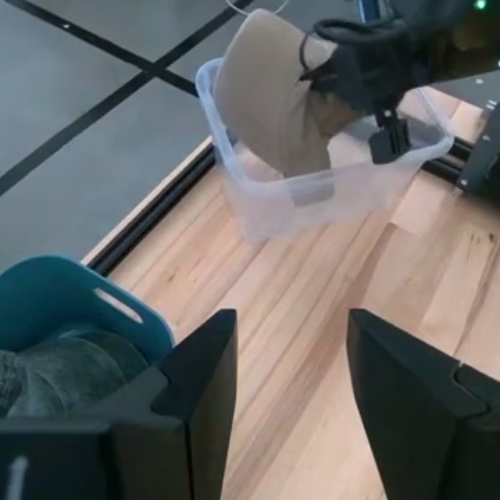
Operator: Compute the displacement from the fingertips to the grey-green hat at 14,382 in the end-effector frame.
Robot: left: 7.8 inches, down: 6.2 inches, forward: 7.7 inches
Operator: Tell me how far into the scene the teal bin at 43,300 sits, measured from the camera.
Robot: 17.6 inches
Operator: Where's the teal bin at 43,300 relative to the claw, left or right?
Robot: left
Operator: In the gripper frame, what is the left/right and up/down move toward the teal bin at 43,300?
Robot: left: 8.7 inches, down: 5.5 inches
